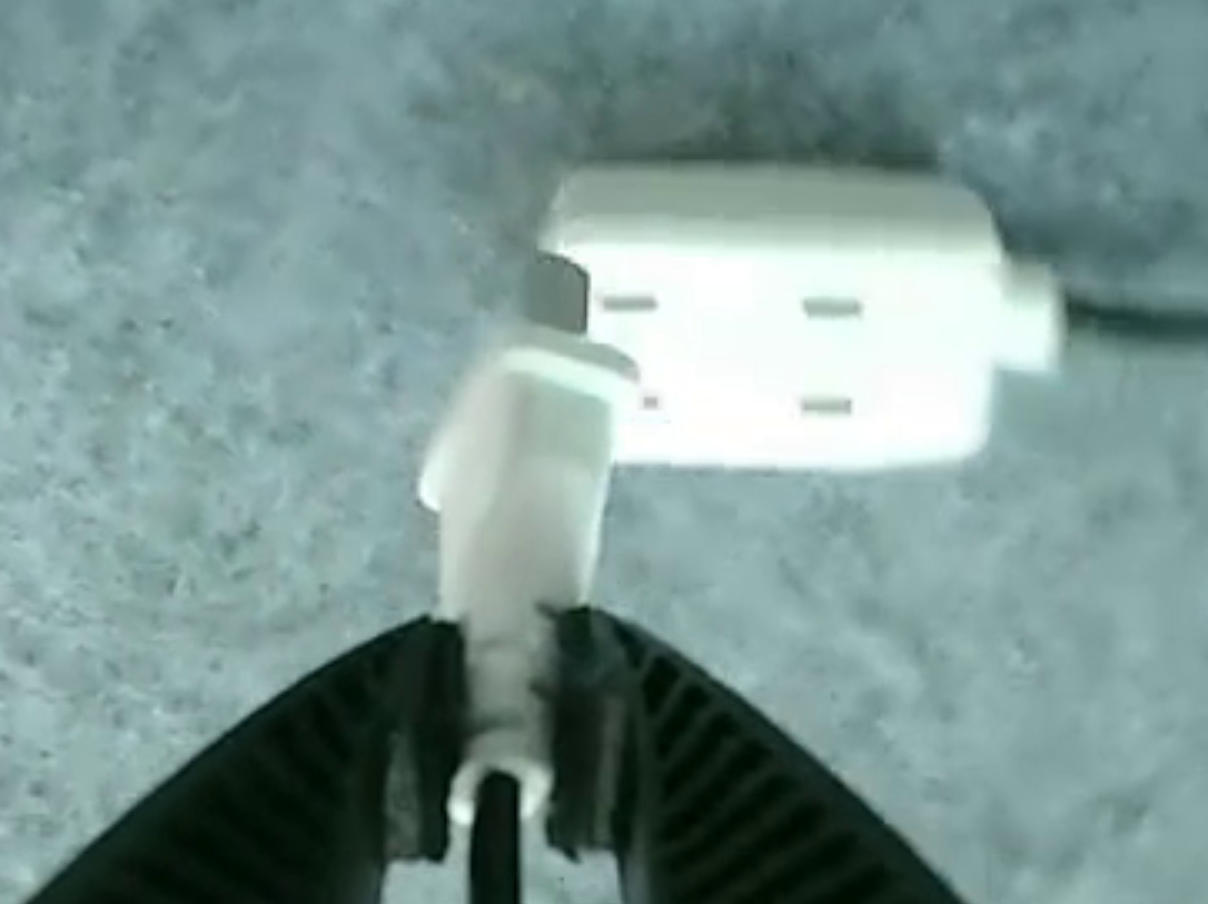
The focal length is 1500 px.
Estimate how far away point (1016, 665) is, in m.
0.20
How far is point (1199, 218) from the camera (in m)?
0.17
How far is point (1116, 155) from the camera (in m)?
0.17
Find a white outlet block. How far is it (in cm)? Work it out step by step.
Position in the image: (782, 311)
Edges: (796, 467), (806, 167)
Apparent size = √((806 − 796)² + (467 − 167)²) = 300 px
True size ≈ 3.4 cm
Depth = focal length × true size / apparent size = 1500 × 3.4 / 300 = 17.0 cm
